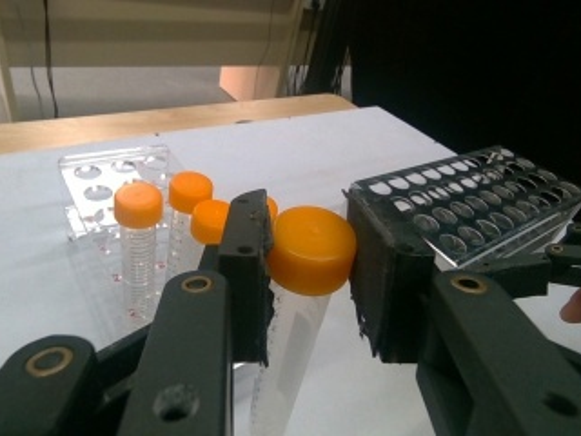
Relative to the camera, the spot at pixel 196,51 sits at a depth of 1.6 metres.
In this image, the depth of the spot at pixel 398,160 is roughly 0.5 metres.
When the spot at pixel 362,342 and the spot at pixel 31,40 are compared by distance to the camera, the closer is the spot at pixel 362,342.
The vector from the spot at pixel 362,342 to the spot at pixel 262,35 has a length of 1.7 metres.
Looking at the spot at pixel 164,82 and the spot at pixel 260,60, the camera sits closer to the spot at pixel 260,60.
